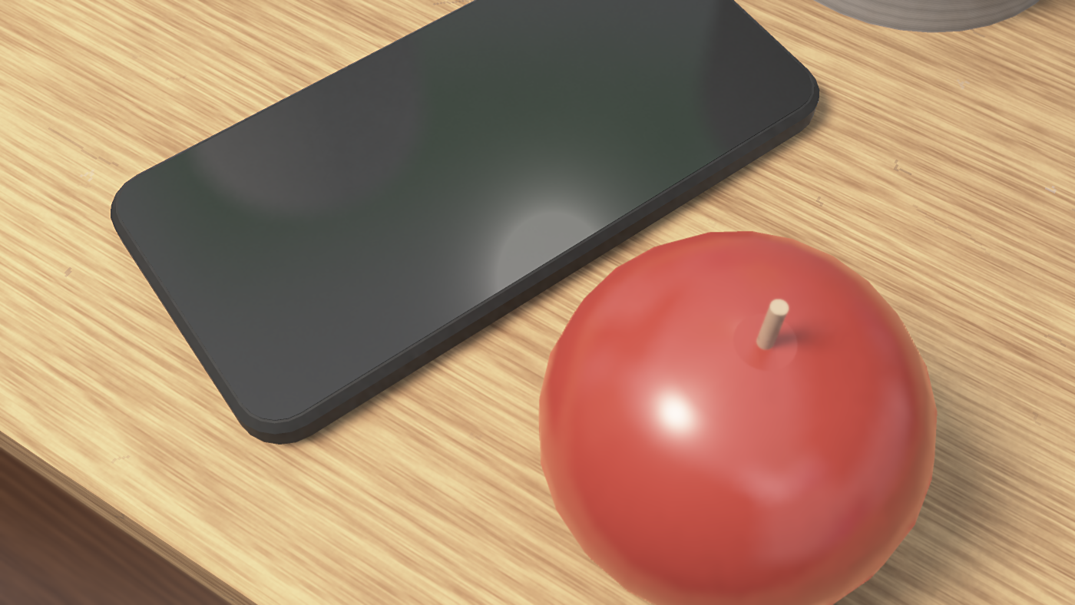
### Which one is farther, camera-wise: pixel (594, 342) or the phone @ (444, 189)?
phone @ (444, 189)

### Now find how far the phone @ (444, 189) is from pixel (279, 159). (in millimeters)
36

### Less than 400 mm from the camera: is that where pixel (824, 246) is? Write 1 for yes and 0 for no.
1

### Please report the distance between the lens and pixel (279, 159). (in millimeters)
242

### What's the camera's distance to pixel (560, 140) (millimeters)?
246

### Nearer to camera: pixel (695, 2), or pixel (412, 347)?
pixel (412, 347)

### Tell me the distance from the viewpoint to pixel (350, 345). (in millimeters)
221

